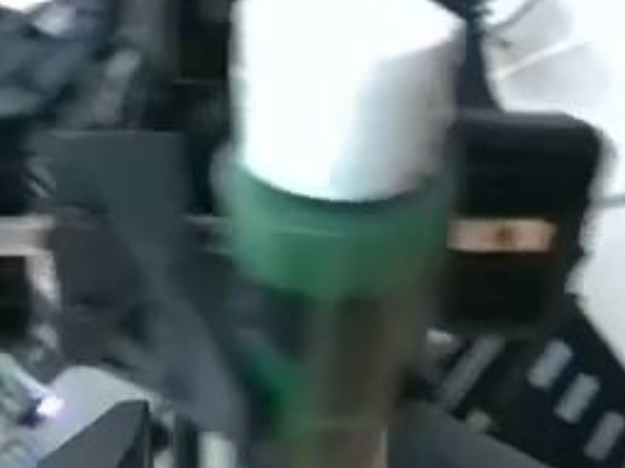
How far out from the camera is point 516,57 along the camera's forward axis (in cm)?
449.2

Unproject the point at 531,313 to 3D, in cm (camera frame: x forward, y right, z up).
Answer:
(23.4, 6.1, -2.3)

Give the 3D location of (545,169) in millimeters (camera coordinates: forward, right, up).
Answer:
(216, 59, 16)

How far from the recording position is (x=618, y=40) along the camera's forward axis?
3770 mm

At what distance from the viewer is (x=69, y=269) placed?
6.82 inches

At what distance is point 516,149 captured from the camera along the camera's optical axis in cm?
21.3

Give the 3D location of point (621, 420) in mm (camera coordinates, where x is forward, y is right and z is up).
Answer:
(698, 257, -159)

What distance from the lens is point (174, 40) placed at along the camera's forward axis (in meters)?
0.193

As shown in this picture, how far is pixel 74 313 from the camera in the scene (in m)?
0.176

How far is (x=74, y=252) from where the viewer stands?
17.2cm

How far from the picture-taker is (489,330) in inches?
9.31

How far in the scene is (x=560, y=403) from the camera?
2.204 ft
